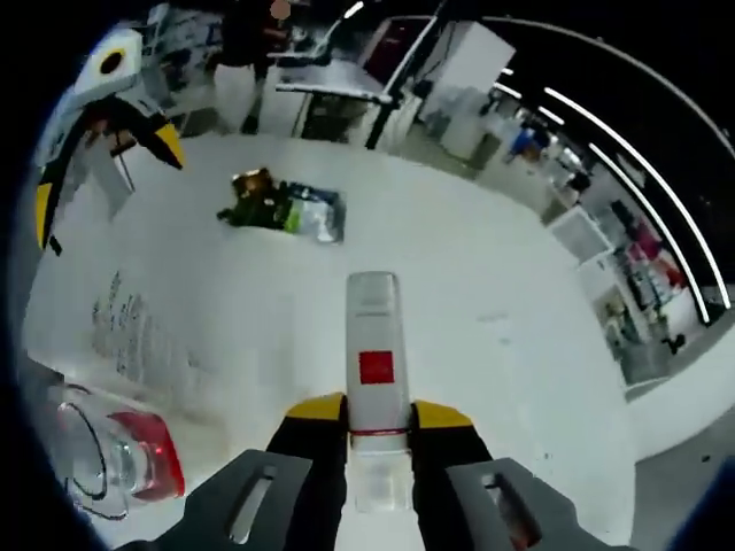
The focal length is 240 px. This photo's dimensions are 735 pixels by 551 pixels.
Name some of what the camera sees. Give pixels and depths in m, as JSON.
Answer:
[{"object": "white round table", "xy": [482, 344], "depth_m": 0.308}, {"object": "red label", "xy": [374, 357], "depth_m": 0.104}]

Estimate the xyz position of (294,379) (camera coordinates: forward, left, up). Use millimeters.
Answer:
(197, 78, -83)

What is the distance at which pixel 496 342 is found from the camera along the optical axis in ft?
1.052

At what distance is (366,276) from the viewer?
126mm

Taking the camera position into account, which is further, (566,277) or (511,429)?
(566,277)

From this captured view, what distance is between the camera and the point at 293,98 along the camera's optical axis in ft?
3.944

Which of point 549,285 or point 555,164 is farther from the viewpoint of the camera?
point 555,164

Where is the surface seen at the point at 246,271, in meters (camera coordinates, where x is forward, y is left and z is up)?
(0.234, 0.147, 0.017)

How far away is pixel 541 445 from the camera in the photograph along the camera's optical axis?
0.245 meters

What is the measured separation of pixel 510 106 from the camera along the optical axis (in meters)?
2.752

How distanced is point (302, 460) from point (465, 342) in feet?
0.907

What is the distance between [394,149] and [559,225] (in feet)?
4.709

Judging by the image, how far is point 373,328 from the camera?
0.111 meters

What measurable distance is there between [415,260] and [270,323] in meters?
0.216

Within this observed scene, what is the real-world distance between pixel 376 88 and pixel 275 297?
1.691 feet

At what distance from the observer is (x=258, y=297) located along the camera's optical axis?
0.225 m

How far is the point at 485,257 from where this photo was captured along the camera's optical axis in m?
0.435

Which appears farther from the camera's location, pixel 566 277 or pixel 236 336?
pixel 566 277
